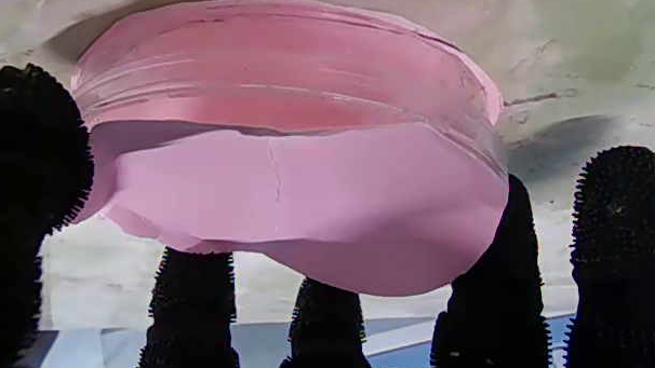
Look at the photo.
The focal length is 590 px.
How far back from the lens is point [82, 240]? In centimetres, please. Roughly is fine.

23 centimetres

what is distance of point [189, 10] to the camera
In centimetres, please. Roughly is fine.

9 centimetres

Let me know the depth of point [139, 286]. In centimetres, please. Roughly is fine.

32 centimetres

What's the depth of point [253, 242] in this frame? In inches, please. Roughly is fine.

5 inches

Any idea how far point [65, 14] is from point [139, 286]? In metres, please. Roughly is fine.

0.24 metres

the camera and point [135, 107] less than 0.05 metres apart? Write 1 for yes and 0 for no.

0

